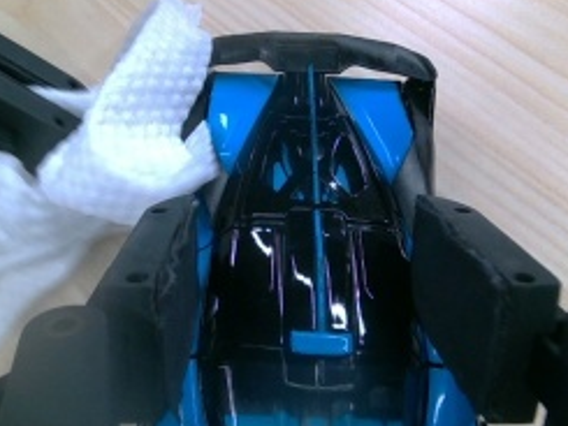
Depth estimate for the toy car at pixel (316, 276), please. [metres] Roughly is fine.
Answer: About 0.09 metres.
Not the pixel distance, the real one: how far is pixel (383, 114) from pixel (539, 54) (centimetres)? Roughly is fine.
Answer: About 11 centimetres.
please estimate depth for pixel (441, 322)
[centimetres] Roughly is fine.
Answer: About 8 centimetres.
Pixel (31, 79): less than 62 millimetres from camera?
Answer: No.
